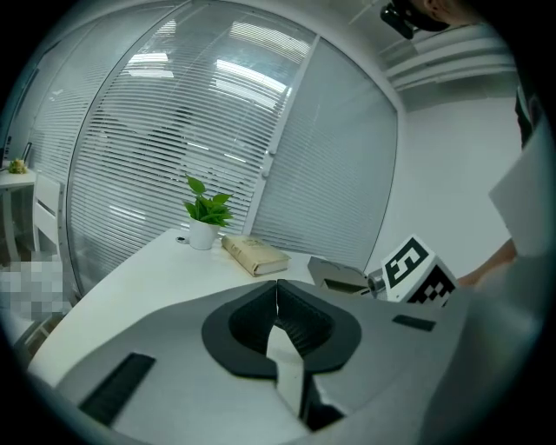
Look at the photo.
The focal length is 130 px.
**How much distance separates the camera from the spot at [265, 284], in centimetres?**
9.8 cm

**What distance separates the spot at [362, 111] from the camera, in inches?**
27.1 in

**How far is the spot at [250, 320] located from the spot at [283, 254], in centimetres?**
39.1 cm

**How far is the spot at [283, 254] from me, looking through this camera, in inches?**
18.0 in

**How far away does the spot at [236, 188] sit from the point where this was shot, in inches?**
20.6 in

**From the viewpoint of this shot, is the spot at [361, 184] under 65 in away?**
yes

